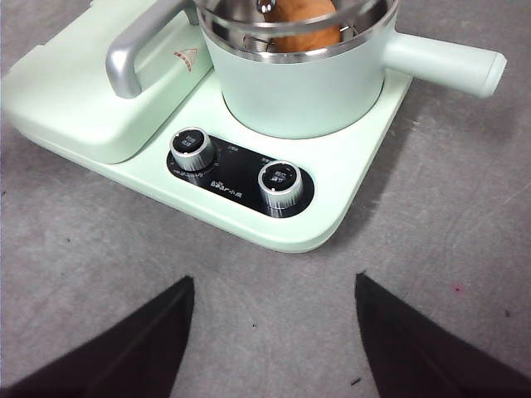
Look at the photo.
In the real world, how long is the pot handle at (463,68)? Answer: ~8.1 cm.
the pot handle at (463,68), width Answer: ~2.8 cm.
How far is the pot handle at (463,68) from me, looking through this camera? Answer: ~26.3 cm.
